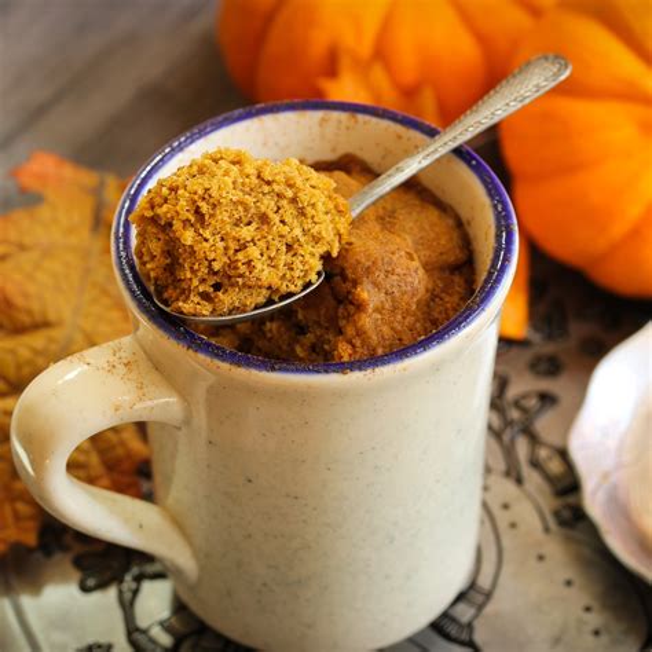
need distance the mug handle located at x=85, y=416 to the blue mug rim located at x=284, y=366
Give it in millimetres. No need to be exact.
46
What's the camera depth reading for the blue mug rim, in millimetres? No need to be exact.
316
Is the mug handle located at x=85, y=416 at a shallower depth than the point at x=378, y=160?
yes
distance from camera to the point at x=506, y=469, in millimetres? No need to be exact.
455
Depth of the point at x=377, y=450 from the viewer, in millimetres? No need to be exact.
339
